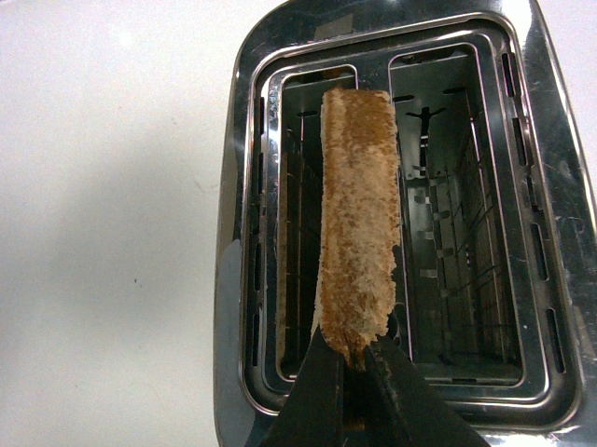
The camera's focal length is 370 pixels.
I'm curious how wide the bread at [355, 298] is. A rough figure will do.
roughly 2 cm
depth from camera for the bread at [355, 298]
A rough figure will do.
That's 8 cm.
